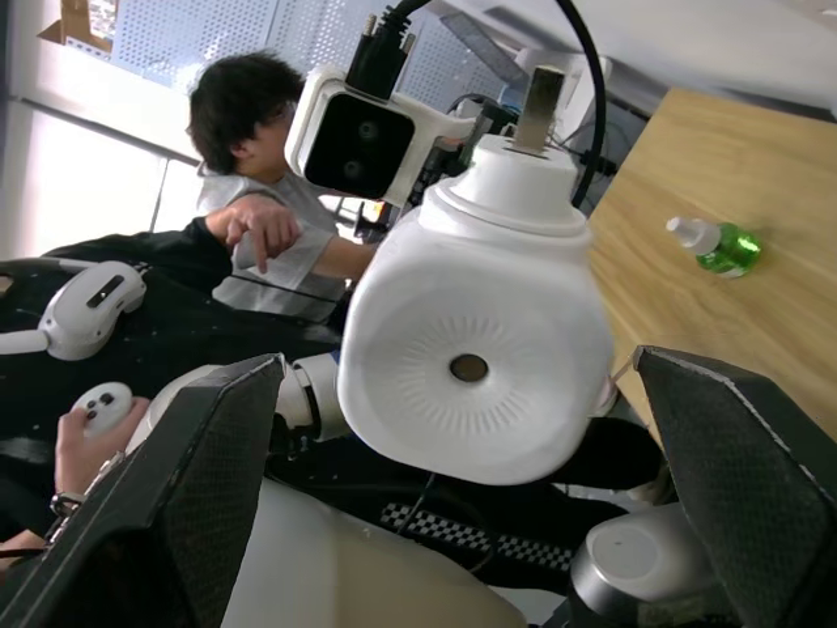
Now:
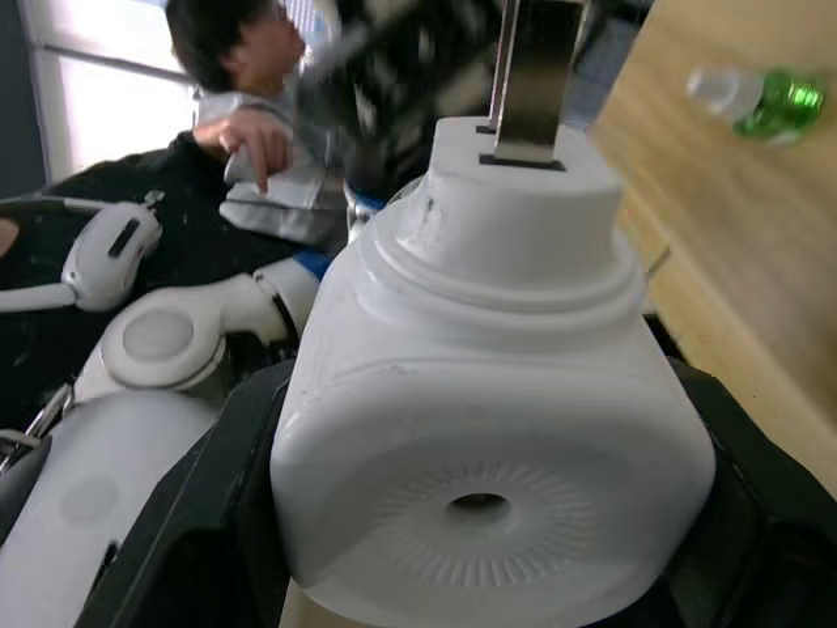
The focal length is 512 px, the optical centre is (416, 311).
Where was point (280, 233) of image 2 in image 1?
[255, 306]
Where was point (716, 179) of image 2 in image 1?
[679, 299]
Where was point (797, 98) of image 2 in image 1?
[743, 245]
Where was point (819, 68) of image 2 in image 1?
[762, 226]
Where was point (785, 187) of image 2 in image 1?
[737, 310]
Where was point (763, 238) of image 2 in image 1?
[720, 349]
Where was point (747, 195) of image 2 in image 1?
[706, 314]
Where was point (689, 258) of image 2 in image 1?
hidden
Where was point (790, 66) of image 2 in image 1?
[739, 222]
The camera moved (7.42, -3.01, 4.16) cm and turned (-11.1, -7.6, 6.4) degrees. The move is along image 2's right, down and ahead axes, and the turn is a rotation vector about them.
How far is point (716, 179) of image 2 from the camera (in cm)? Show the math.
In image 1: (679, 299)
Lens distortion: small
With the camera's turn undone = (679, 299) rotated by (11.1, 7.6, -6.4) degrees = (773, 155)
Parallax in x = 773 - 716 = 57 px
Pixels from centre = 773 - 416 = 357 px
Depth = (focal length × move right - pixels from centre × move ahead) / parallax = (512 × 7.42 - 357 × 4.16) / 57 = (3799.04 - 1485.12) / 57 = 2313.92 / 57 = 40.6 cm
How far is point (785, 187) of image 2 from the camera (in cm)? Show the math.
In image 1: (737, 310)
Lens distortion: small
With the camera's turn undone = (737, 310) rotated by (11.1, 7.6, -6.4) degrees = (844, 159)
Parallax in x = 844 - 785 = 59 px
Pixels from centre = 844 - 416 = 428 px
Depth = (focal length × move right - pixels from centre × move ahead) / parallax = (512 × 7.42 - 428 × 4.16) / 59 = (3799.04 - 1780.48) / 59 = 2018.56 / 59 = 34.2 cm
